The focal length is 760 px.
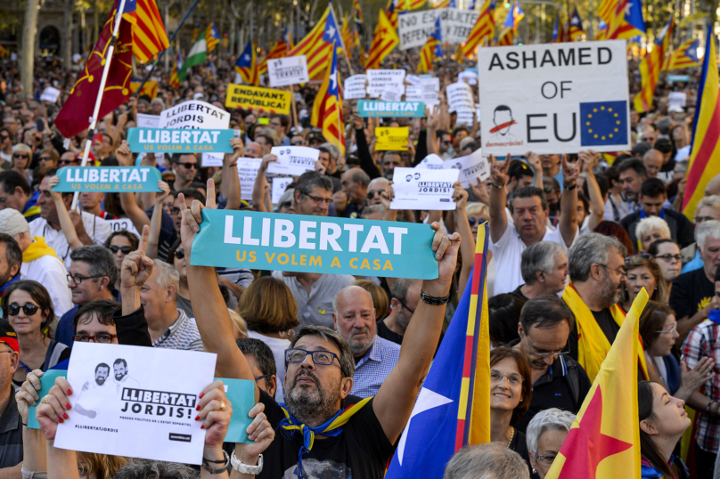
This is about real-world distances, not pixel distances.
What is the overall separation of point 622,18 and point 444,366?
1351 centimetres

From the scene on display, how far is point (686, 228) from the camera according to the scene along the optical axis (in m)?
7.58

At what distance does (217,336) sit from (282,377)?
1.23 meters

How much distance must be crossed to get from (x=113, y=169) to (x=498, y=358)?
13.0 ft

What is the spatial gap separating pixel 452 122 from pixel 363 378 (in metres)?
13.5

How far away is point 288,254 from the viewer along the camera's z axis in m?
3.12

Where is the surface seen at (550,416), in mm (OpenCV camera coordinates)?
(855, 795, 3420)

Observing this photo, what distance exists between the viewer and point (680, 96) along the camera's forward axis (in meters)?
20.3

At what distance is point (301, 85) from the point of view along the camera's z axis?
2759 centimetres

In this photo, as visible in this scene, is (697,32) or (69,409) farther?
(697,32)

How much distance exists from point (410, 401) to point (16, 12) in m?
59.7

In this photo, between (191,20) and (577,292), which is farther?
(191,20)

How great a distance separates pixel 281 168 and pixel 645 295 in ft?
19.4

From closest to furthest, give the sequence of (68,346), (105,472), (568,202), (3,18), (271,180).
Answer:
(105,472) → (68,346) → (568,202) → (271,180) → (3,18)

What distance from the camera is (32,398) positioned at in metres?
2.61

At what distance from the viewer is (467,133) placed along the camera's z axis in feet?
44.8

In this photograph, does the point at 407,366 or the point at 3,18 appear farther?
the point at 3,18

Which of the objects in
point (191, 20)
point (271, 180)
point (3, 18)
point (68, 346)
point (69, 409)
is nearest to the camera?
point (69, 409)

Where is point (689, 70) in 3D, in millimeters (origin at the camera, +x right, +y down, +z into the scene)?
(18608, -9543, 43000)

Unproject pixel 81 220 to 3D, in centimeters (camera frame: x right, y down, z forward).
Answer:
(-247, -17, 676)

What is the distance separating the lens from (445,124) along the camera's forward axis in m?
14.5

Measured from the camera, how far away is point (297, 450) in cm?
324

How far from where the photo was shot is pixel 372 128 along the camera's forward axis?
43.9 ft
